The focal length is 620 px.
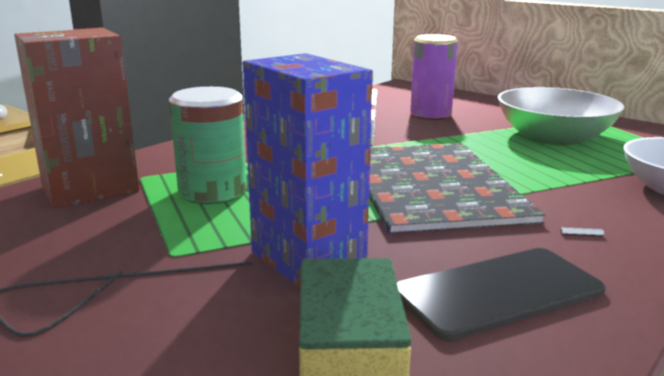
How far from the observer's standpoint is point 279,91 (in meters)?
0.453

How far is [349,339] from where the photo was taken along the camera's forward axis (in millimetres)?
366

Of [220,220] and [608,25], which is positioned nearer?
[220,220]

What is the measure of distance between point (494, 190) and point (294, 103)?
0.307m

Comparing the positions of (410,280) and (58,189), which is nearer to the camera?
(410,280)

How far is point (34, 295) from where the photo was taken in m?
0.484

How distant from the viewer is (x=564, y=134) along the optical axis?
80.4cm

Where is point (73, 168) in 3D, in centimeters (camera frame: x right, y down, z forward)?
(-26.6, -2.1, 63.5)

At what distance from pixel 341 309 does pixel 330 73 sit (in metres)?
0.168

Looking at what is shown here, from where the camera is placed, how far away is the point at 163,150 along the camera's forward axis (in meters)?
0.817

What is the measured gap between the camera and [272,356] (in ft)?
1.361

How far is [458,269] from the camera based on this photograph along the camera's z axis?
509 millimetres

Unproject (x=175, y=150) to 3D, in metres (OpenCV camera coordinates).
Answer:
(-0.162, -0.039, 0.638)

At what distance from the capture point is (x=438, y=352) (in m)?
0.421

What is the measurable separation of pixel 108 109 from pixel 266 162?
0.773ft

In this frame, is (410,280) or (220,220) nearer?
(410,280)

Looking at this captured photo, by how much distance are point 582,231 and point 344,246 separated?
0.244m
